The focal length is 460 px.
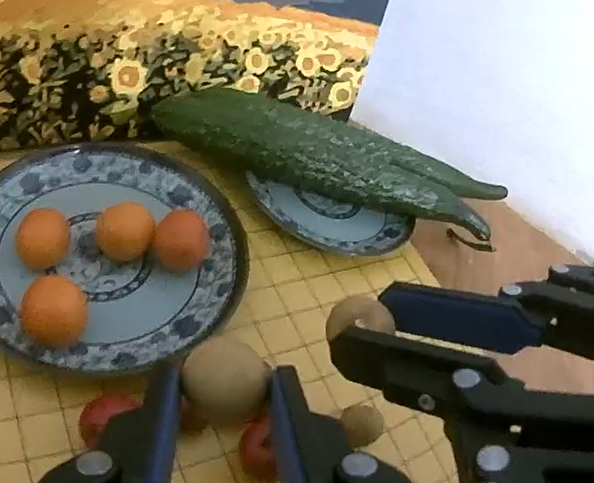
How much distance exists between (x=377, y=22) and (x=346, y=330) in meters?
0.331

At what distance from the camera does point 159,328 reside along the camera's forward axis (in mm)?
232

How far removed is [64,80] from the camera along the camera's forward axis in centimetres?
27.9

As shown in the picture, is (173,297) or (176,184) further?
(176,184)

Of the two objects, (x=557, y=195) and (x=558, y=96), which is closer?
(x=558, y=96)

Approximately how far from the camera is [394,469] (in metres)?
0.077

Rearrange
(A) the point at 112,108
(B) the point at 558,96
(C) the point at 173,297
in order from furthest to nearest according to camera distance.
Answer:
(B) the point at 558,96 > (A) the point at 112,108 > (C) the point at 173,297

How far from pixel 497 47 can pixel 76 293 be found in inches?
16.49

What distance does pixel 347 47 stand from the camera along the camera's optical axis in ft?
1.242

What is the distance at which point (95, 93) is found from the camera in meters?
0.298

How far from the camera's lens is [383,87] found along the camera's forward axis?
45.0 centimetres

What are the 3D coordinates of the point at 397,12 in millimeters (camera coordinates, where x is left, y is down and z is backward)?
(-105, -220, -394)

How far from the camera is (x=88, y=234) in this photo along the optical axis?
256 millimetres

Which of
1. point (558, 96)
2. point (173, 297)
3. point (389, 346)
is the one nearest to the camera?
point (389, 346)

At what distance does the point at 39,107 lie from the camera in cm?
28.2

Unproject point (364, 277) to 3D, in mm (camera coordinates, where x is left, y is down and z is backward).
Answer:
(-48, 25, -322)

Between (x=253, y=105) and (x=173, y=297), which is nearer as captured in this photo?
(x=173, y=297)

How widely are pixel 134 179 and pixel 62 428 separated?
0.575 ft

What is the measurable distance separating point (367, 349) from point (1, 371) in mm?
181

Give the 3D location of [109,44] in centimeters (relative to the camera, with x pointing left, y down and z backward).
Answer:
(12.7, -14.1, -27.9)

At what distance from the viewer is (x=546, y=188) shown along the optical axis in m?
0.454

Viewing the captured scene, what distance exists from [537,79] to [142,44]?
0.366 metres

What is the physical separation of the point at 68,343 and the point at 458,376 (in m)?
0.177
